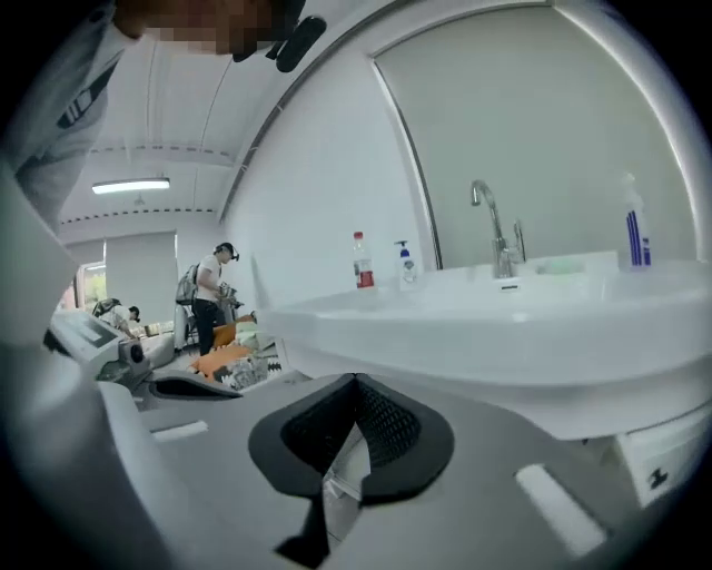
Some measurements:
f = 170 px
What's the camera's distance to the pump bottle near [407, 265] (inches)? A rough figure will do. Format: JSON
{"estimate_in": 21}

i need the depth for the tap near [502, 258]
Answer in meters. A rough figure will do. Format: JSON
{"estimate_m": 0.36}

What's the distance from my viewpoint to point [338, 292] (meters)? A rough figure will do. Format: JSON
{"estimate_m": 0.89}

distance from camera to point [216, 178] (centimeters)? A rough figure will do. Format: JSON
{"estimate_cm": 186}

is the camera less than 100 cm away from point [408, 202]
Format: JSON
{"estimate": true}

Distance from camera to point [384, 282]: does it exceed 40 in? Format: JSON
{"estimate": false}

